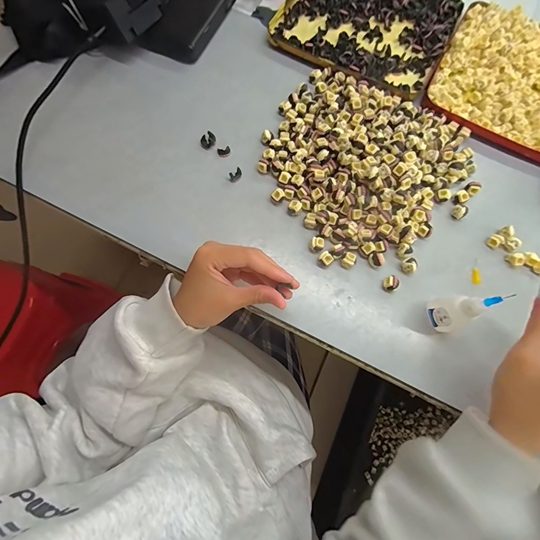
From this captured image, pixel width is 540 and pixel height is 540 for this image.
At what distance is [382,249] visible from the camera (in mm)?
333

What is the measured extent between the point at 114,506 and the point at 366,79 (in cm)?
54.0

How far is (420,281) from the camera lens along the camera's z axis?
330 millimetres

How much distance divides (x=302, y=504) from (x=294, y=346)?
8.95 inches

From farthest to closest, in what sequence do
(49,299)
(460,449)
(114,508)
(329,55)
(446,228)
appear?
1. (49,299)
2. (329,55)
3. (446,228)
4. (460,449)
5. (114,508)

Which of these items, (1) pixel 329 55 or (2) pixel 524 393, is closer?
(2) pixel 524 393

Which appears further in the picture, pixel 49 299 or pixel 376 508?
pixel 49 299

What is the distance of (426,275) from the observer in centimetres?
33.1

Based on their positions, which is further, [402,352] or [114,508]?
[402,352]

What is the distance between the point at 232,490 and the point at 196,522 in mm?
59

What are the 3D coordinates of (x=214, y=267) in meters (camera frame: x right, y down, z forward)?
(-0.049, -0.002, 0.258)

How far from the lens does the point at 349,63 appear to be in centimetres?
40.7

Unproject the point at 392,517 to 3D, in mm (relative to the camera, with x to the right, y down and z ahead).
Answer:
(113, 229, 270)

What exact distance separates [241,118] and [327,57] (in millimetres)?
159

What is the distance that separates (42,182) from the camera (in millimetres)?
349

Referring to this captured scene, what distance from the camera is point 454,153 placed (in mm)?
375

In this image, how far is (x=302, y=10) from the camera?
1.470ft

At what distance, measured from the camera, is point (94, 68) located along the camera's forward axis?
40.1 centimetres

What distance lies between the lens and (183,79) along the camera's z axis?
0.404 m

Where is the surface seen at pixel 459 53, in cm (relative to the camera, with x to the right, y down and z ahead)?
(27.4, -31.3, 42.2)

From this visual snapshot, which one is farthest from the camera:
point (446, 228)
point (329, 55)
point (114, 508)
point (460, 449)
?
point (329, 55)

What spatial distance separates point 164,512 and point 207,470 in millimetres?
74

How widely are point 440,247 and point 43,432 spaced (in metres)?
0.457
